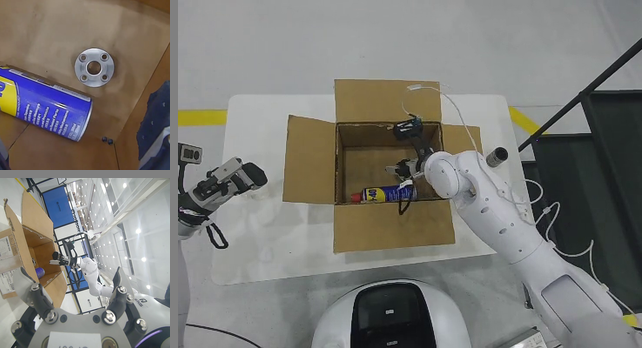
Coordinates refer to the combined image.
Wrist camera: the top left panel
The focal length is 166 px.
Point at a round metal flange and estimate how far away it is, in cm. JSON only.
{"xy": [95, 68], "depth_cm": 24.4}
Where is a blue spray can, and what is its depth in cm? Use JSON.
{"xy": [35, 103], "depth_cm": 21.6}
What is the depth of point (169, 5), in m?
0.193
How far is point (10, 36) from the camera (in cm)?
26.8
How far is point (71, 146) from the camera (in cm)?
23.9
